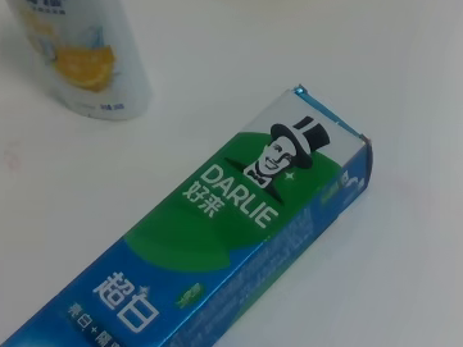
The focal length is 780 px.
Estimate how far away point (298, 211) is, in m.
0.385
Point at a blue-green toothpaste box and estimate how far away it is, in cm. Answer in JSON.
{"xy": [189, 282], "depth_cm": 36.5}
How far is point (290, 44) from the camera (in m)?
0.511
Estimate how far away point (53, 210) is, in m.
0.443
